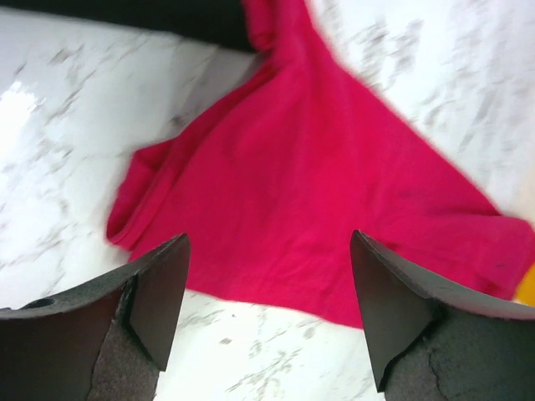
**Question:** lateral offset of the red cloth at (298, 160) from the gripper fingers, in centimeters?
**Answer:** Best guess: 2.2 cm right.

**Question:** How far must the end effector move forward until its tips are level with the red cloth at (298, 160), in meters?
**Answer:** About 0.109 m.

